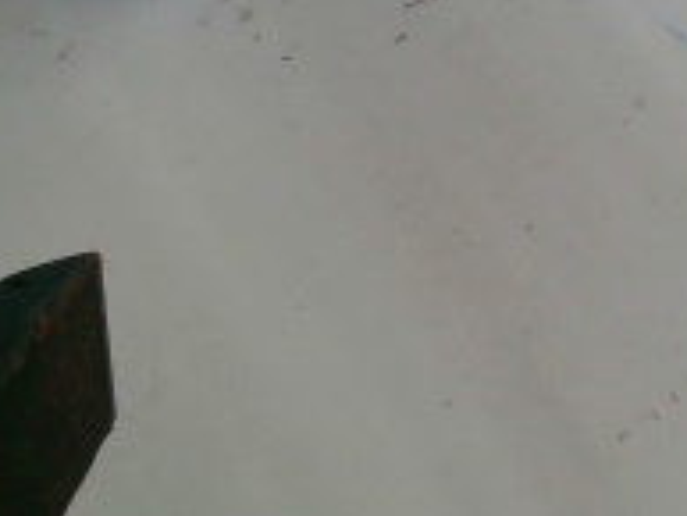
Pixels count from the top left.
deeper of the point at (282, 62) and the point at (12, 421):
point at (282, 62)
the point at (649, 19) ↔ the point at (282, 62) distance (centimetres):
14.0
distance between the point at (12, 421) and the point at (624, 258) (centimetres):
24.6
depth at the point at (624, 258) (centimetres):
27.9
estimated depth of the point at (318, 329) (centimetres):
28.5
